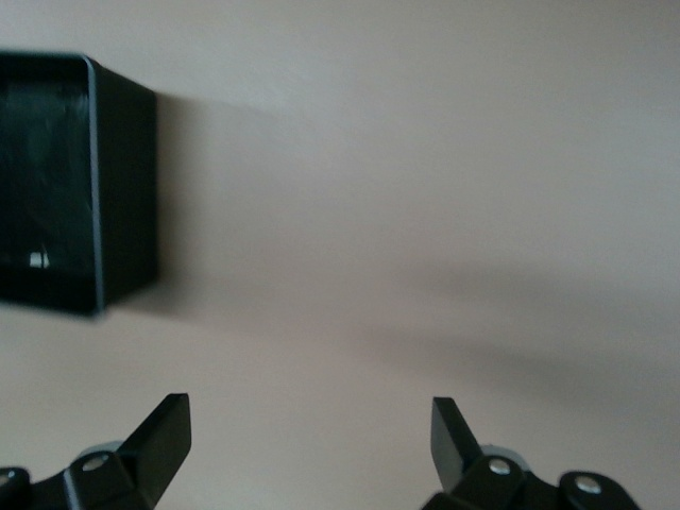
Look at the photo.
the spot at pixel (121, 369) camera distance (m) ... 0.527
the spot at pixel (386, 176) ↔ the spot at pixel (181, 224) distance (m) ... 0.244
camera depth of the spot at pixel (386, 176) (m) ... 0.423
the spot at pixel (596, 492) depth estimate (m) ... 0.093
